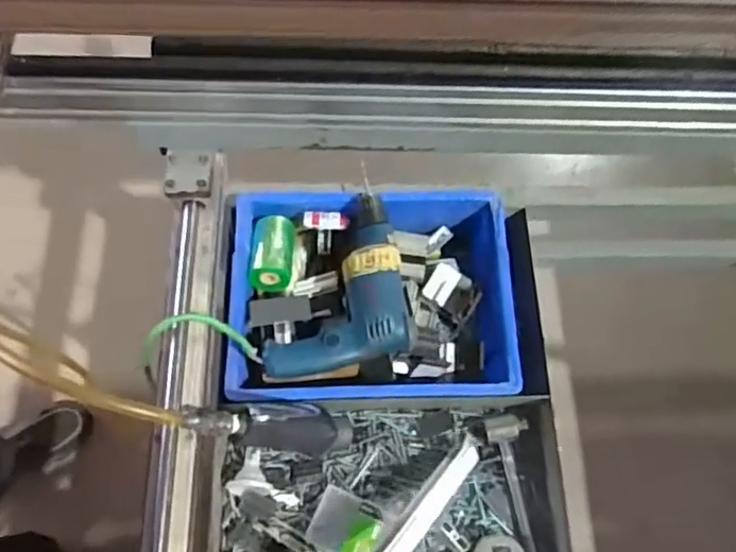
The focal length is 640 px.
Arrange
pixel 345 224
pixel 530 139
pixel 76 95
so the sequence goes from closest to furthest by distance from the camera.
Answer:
1. pixel 76 95
2. pixel 530 139
3. pixel 345 224

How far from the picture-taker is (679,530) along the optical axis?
4.246ft

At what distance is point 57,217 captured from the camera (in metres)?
1.441

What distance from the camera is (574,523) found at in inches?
52.19

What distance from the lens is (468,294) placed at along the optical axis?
832 millimetres

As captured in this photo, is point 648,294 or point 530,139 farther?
point 648,294

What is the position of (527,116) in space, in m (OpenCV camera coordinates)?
(0.165, -0.165, 0.662)

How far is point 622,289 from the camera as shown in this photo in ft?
4.648

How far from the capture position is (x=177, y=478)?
1.956ft

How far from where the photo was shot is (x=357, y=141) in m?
0.696

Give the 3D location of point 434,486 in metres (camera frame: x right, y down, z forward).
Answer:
(0.077, 0.244, 0.741)

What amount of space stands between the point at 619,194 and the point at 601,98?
0.943ft

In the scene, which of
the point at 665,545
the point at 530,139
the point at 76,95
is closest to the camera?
the point at 76,95

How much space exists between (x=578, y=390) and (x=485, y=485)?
0.672m

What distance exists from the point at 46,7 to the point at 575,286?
119.8 centimetres

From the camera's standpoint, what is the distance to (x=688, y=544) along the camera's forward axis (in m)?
1.283

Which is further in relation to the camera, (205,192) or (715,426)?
(715,426)

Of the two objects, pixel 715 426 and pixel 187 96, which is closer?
pixel 187 96

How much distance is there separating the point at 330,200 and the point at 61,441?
31.38 inches

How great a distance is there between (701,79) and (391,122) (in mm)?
311

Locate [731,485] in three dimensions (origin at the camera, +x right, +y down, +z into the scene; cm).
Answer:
(74.2, 42.8, 130.7)

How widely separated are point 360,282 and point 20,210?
105.7cm

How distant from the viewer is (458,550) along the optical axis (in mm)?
763
